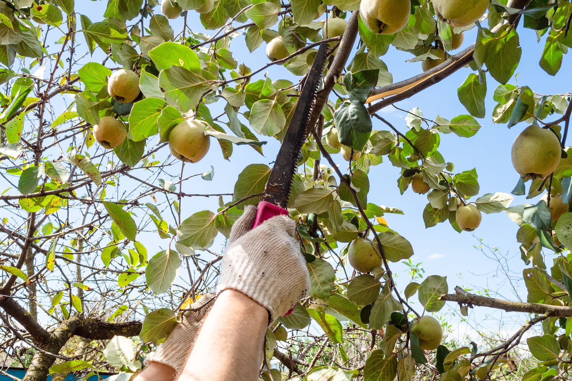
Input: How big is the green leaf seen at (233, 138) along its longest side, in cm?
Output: 7.4
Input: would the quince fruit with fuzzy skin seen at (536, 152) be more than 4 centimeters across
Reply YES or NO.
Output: YES.
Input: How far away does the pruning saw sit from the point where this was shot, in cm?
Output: 73.0
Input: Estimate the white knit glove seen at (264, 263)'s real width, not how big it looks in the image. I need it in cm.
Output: 12.7
